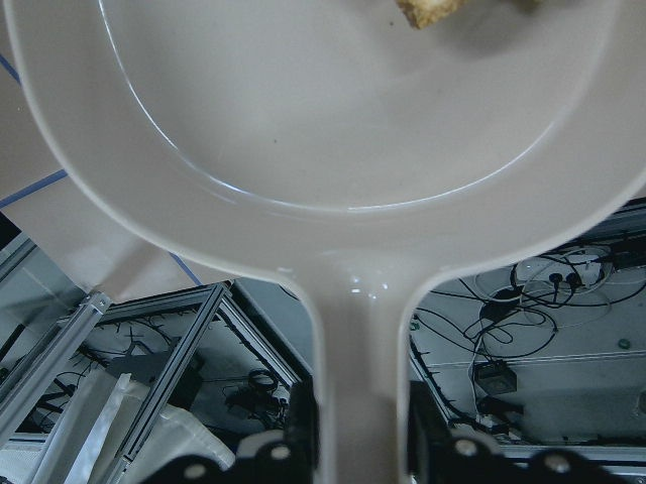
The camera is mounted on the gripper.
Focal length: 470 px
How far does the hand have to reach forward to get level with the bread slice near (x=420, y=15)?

0.7 inches

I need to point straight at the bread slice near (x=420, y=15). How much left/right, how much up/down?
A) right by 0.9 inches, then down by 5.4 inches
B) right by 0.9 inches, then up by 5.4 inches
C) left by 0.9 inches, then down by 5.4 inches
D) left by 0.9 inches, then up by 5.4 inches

B) right by 0.9 inches, then up by 5.4 inches

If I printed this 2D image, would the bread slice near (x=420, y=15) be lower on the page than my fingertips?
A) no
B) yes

A) no

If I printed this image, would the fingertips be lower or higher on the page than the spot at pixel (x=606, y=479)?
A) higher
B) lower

A) higher

